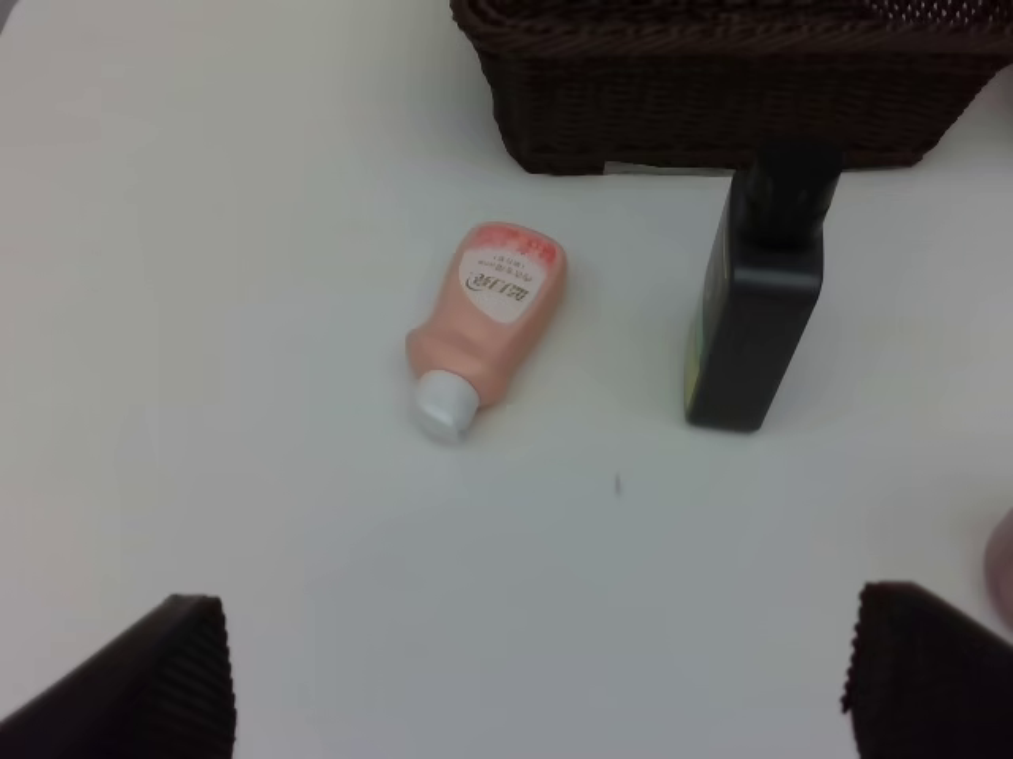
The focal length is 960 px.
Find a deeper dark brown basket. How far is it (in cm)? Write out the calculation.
Position in the image: (656, 83)
Edges: (491, 86), (982, 86)
Size in the image = 982 - 491 = 491 px
True size ≈ 24.4 cm
Distance from the camera = focal length × true size / size in the image = 960 × 24.4 / 491 = 47.7 cm
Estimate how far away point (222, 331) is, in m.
0.46
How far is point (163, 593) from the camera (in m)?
0.38
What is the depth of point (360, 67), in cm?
57.3
